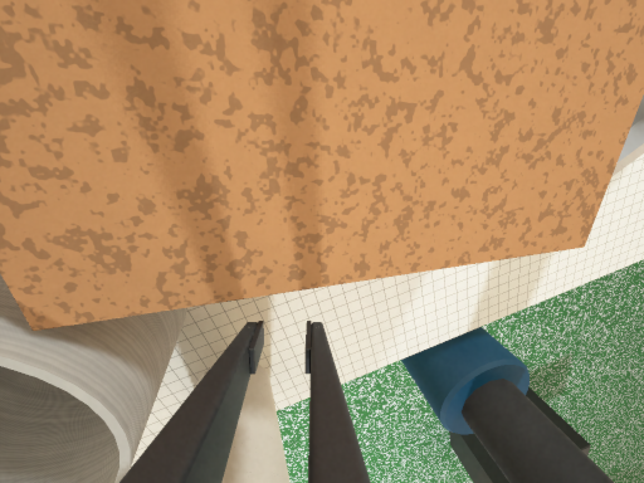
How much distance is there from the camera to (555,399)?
1.554m

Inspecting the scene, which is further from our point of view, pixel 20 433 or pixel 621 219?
pixel 621 219

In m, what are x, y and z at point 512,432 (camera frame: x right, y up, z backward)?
(0.136, -0.136, -0.190)

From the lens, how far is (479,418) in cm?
21.1

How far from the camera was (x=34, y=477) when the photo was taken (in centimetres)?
10.8

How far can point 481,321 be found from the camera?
22.2 cm

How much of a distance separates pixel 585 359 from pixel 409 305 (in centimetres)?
196.2

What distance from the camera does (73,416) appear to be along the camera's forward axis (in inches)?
5.14

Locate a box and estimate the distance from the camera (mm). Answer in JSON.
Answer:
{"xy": [297, 142], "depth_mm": 69}

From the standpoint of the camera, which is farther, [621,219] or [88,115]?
[621,219]

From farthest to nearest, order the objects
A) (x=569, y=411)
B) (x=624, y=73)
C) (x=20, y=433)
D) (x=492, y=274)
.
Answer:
(x=569, y=411), (x=492, y=274), (x=20, y=433), (x=624, y=73)

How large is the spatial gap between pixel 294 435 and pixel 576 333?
1.463 m

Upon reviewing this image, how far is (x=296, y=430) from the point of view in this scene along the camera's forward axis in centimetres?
113.7

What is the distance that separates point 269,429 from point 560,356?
1851 millimetres

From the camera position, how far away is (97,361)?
0.081 meters

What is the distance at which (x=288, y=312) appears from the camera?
175 mm

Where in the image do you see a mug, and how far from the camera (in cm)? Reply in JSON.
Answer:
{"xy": [91, 372], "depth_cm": 7.8}

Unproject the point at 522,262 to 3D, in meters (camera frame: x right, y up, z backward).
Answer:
(0.156, -0.016, -0.207)

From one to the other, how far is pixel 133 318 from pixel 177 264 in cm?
5.0
